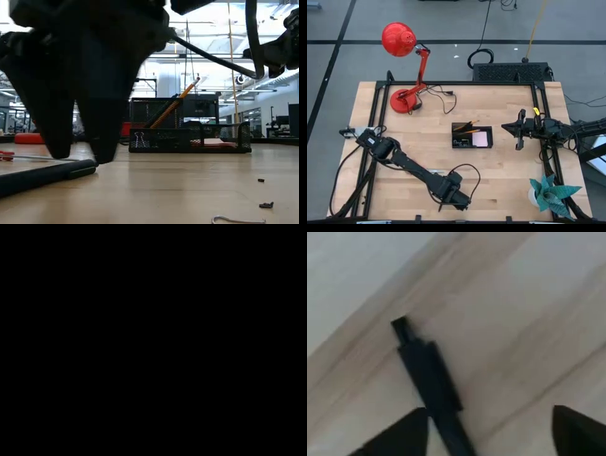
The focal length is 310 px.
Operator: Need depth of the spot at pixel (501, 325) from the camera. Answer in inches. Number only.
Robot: 4.5
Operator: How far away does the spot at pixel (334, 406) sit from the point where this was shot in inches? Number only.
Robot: 4.7
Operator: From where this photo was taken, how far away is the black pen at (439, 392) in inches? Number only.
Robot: 4.6
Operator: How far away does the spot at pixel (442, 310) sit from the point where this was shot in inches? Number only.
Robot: 4.5
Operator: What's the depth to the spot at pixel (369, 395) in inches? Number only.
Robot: 4.7
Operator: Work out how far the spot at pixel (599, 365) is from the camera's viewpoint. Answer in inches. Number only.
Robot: 4.7
